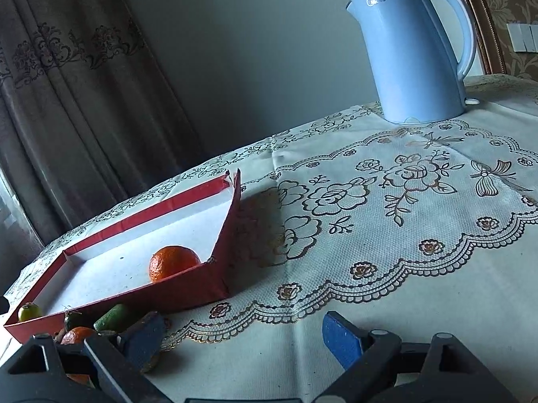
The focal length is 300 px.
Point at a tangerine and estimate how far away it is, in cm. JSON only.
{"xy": [169, 261], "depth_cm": 22.0}
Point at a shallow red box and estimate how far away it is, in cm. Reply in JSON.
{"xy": [89, 278], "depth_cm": 36.3}
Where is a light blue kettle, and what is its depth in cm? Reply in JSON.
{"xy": [417, 73], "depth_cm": 32.0}
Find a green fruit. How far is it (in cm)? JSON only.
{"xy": [30, 311], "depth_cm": 28.4}
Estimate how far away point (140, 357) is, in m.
0.107
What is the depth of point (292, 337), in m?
0.165
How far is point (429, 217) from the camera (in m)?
0.195
